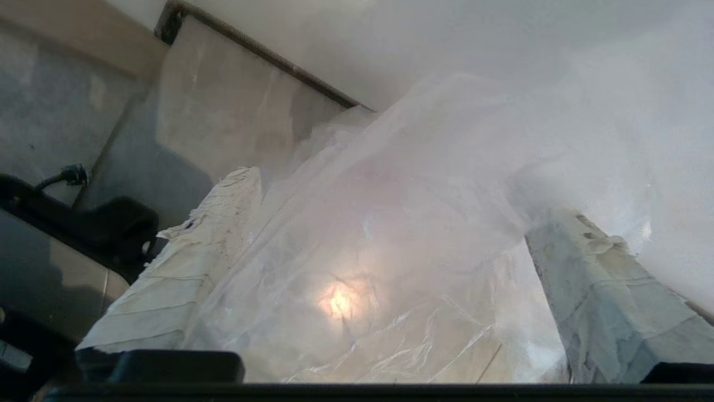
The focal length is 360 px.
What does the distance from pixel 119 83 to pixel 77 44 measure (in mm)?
176

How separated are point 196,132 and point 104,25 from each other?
19.8cm

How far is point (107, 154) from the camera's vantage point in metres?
0.630

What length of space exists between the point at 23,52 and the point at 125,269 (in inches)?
19.26

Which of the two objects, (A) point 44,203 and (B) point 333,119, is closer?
(A) point 44,203

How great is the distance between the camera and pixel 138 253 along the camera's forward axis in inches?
18.34

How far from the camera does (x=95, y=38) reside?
477 millimetres

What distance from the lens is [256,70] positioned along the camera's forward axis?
0.628 m

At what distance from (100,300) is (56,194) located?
348 mm

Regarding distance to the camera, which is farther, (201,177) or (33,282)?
(201,177)

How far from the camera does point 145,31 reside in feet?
1.811

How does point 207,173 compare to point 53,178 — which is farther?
point 207,173

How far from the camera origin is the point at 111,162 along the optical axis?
2.072 ft

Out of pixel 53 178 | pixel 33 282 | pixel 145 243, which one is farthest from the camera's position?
pixel 145 243

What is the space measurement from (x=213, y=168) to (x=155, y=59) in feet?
0.668

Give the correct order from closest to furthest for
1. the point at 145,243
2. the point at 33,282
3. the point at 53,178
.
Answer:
the point at 33,282, the point at 53,178, the point at 145,243

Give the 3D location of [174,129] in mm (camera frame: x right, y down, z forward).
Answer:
(-322, -126, 630)

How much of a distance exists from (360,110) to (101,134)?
453 millimetres

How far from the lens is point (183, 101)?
0.628 metres

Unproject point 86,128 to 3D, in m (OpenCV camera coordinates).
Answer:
(-0.473, -0.127, 0.624)

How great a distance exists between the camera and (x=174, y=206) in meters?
0.640

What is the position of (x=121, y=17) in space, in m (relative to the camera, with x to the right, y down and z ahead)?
(-0.330, -0.256, 0.499)

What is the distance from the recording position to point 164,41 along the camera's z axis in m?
0.608
